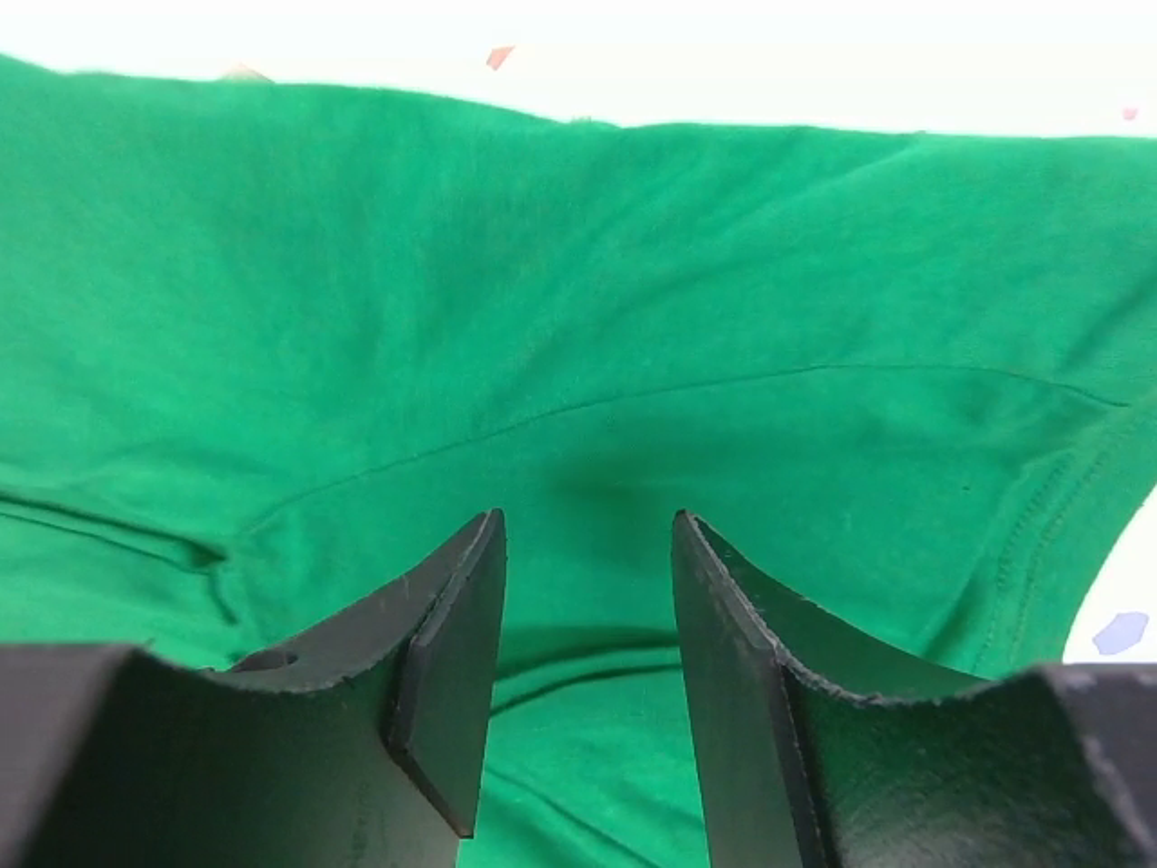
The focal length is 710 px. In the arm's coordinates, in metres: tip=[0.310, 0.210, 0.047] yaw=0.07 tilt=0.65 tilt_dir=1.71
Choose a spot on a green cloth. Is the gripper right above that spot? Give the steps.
Green cloth: pixel (319, 324)
Spot straight below the gripper: (593, 490)
Offset right in the picture ≈ -0.063 m
Offset up in the picture ≈ 0.042 m
Picture right, in the arm's axes = (cos(yaw), sin(yaw)) = (cos(0.07), sin(0.07)) = (0.998, 0.070)
Picture up, in the arm's axes = (-sin(yaw), cos(yaw)) = (-0.070, 0.998)
Move = offset right * picture right + offset up * picture up = -0.063 * (0.998, 0.070) + 0.042 * (-0.070, 0.998) = (-0.066, 0.038) m
Goal = tip + move = (0.310, 0.210) + (-0.066, 0.038) = (0.244, 0.248) m
Length of the move = sqrt((-0.066)^2 + 0.038^2) = 0.076 m
Lined up (within 0.02 m)? 0.076 >= 0.02, so no
